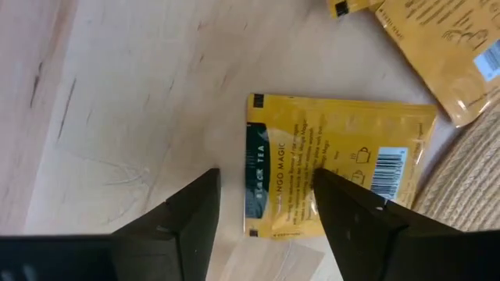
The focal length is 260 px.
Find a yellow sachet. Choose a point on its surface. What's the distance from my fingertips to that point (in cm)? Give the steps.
Where the fingertips would meet: at (273, 182), depth ~ 10.9 cm
Yellow sachet: at (336, 168), depth ~ 10.5 cm
Forward = object depth - fingertip depth = 10.5 - 10.9 = -0.4 cm
Right of the fingertips ~ 2.6 cm
Down from the fingertips ~ -0.6 cm
Distance = sqrt(forward**2 + right**2 + down**2) = sqrt((-0.4)**2 + 2.6**2 + (-0.6)**2) = 2.7 cm
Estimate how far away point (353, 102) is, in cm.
9.8
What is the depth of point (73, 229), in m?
0.110
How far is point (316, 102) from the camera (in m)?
0.098
